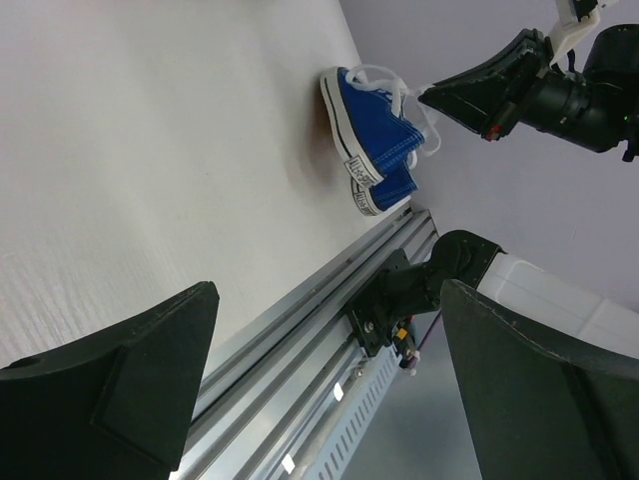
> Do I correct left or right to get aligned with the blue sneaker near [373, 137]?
Should be right.
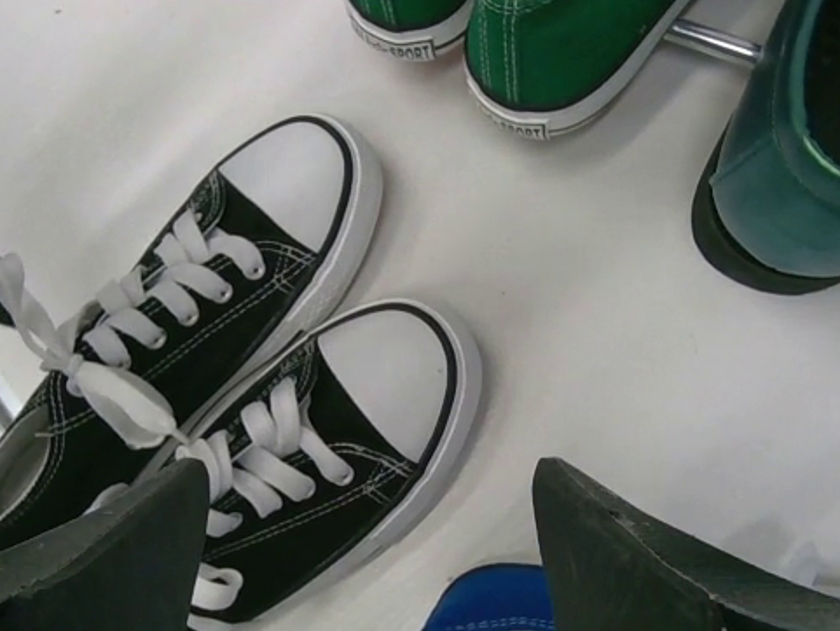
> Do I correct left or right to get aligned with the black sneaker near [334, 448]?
Should be left.
